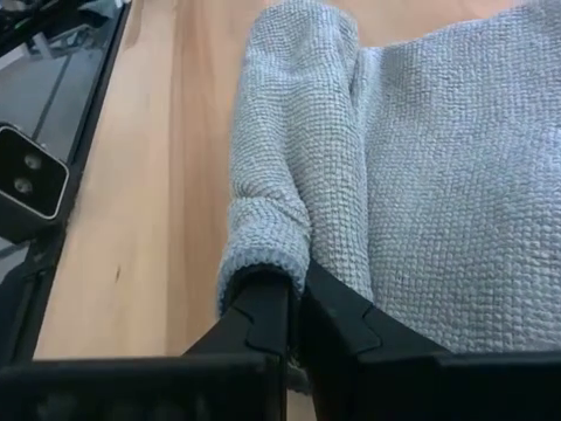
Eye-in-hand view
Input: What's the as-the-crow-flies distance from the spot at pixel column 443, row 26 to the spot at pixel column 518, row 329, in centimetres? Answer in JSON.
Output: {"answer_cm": 13.5}
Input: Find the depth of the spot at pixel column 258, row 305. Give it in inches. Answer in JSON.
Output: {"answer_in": 2.9}
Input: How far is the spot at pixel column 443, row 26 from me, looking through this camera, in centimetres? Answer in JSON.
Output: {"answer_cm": 17.1}
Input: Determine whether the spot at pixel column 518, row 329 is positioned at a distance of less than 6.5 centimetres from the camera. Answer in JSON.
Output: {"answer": false}
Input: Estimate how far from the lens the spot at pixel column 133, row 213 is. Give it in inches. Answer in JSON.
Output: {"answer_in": 6.4}
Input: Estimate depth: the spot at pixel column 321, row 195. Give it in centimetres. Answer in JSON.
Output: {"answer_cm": 12.0}
